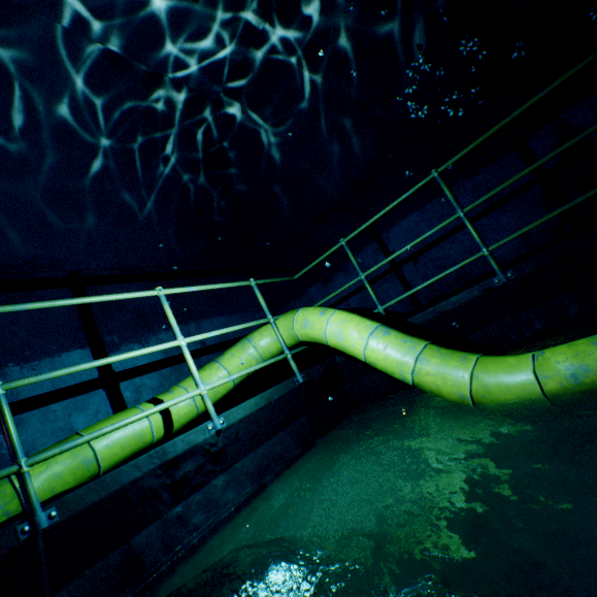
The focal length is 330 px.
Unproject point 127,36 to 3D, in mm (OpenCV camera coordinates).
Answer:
(-1723, -2623, 3366)

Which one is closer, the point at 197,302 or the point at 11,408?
the point at 11,408

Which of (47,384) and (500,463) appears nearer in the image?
(500,463)

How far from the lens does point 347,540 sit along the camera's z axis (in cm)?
169

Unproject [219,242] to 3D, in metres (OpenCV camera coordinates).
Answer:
(-1.38, -0.95, 5.72)

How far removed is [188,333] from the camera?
15.2ft

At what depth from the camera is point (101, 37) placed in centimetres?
326

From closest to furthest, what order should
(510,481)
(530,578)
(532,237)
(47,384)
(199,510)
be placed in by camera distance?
(530,578)
(510,481)
(199,510)
(47,384)
(532,237)

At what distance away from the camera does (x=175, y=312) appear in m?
4.62

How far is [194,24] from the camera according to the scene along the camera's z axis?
3.57 meters

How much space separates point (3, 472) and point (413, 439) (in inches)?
117

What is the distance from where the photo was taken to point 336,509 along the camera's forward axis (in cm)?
239

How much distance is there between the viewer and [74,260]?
3.82 meters

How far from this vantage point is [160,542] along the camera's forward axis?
221 cm

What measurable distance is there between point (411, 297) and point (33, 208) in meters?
5.03

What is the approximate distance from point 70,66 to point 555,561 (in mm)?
5027

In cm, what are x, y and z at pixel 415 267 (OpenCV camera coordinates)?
(178, -46, 513)

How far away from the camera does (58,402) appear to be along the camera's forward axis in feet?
10.3

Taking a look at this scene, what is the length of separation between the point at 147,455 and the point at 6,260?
267 centimetres

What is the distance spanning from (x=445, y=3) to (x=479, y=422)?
15.5ft

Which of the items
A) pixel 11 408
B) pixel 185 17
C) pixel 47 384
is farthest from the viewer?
pixel 185 17

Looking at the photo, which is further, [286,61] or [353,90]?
[353,90]

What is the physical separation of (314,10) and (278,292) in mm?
4213
